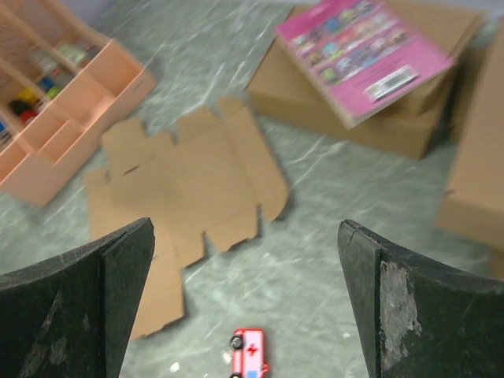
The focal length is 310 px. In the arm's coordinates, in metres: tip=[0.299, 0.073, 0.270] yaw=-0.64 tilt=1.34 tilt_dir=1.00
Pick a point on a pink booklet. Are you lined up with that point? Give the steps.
Pink booklet: pixel (361, 54)
Where the gripper would land if lowered straight down: (319, 289)
Offset right in the image: about 0.085 m
Offset up in the image: about 0.256 m
Image right, in the arm's axes = (cos(yaw), sin(yaw)) = (cos(-0.64), sin(-0.64)) = (0.802, -0.597)
Image up, in the arm's axes = (-sin(yaw), cos(yaw)) = (0.597, 0.802)
Move = offset right * image right + offset up * image up = 0.085 * (0.802, -0.597) + 0.256 * (0.597, 0.802) = (0.221, 0.155) m
Target = tip + move = (0.299, 0.073) + (0.221, 0.155) = (0.520, 0.228) m
Length of the move = sqrt(0.221^2 + 0.155^2) = 0.270 m
Lined up (within 0.02 m)? 0.270 >= 0.02, so no
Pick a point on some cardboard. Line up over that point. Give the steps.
Cardboard: pixel (205, 184)
Where the gripper would land if lowered straight down: (319, 289)
Offset right in the image: about -0.163 m
Offset up in the image: about 0.164 m
Image right, in the arm's axes = (cos(yaw), sin(yaw)) = (cos(-0.64), sin(-0.64)) = (0.802, -0.597)
Image up, in the arm's axes = (-sin(yaw), cos(yaw)) = (0.597, 0.802)
Move = offset right * image right + offset up * image up = -0.163 * (0.802, -0.597) + 0.164 * (0.597, 0.802) = (-0.033, 0.229) m
Target = tip + move = (0.299, 0.073) + (-0.033, 0.229) = (0.266, 0.302) m
Length of the move = sqrt((-0.033)^2 + 0.229^2) = 0.231 m
Lined up to begin with (within 0.02 m)? 0.231 >= 0.02, so no
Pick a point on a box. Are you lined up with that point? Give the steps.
Box: pixel (282, 94)
Where the gripper would land if lowered straight down: (319, 289)
Offset right in the image: about -0.023 m
Offset up in the image: about 0.255 m
Image right, in the arm's axes = (cos(yaw), sin(yaw)) = (cos(-0.64), sin(-0.64)) = (0.802, -0.597)
Image up, in the arm's axes = (-sin(yaw), cos(yaw)) = (0.597, 0.802)
Move = offset right * image right + offset up * image up = -0.023 * (0.802, -0.597) + 0.255 * (0.597, 0.802) = (0.134, 0.218) m
Target = tip + move = (0.299, 0.073) + (0.134, 0.218) = (0.433, 0.291) m
Length of the move = sqrt(0.134^2 + 0.218^2) = 0.256 m
Lined up (within 0.02 m)? 0.256 >= 0.02, so no
